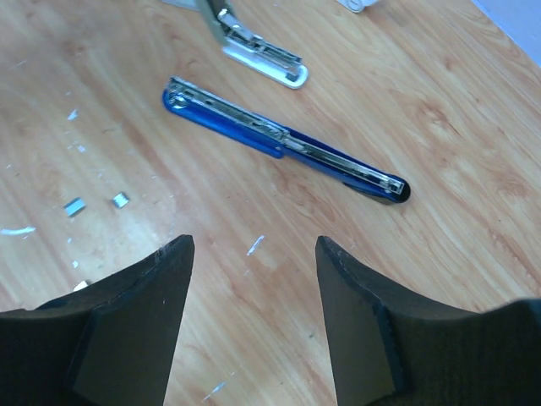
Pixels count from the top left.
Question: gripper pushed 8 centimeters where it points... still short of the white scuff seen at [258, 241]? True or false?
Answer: true

